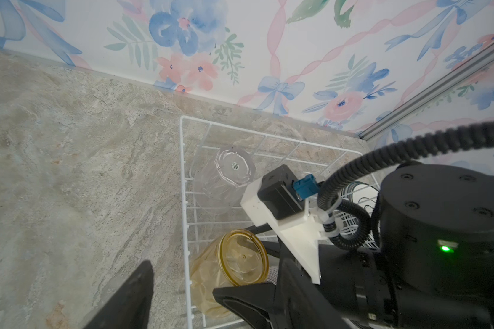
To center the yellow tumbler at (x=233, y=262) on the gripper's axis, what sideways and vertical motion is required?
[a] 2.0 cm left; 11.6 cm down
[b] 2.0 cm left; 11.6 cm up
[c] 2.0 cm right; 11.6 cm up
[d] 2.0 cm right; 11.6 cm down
d
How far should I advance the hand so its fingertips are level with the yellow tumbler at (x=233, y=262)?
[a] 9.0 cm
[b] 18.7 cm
a
